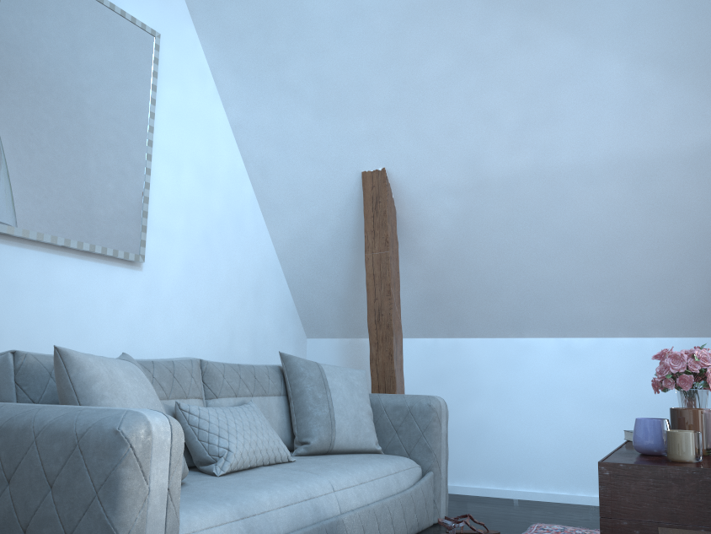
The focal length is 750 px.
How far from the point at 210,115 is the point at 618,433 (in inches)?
116

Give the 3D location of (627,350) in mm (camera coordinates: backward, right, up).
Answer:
(-4293, 1573, -483)

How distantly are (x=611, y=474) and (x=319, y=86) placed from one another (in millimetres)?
2763

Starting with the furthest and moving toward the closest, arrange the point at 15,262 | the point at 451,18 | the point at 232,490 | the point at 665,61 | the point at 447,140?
the point at 447,140
the point at 451,18
the point at 665,61
the point at 15,262
the point at 232,490

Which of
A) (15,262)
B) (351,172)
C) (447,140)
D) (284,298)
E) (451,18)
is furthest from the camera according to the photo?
(284,298)

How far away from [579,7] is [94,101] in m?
2.26

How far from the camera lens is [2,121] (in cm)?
296

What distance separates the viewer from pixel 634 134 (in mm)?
3644

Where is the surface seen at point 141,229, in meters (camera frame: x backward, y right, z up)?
(-3.66, -1.04, 0.19)

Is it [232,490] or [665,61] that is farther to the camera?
[665,61]

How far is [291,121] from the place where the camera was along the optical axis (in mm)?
4280

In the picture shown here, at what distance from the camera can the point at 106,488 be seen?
1.73 meters

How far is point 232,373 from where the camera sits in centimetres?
329

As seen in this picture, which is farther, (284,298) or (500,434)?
(284,298)

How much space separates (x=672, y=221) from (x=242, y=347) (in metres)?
2.51

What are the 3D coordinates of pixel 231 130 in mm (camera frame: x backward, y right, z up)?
(-4449, -738, 812)

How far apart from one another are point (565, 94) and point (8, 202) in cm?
257

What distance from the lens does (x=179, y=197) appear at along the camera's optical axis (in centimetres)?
399

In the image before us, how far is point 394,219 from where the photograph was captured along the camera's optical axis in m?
4.33

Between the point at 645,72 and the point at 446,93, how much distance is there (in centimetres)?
98

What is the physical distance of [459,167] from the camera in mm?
4072

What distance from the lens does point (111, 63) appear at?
11.5 feet

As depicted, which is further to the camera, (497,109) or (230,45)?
(230,45)
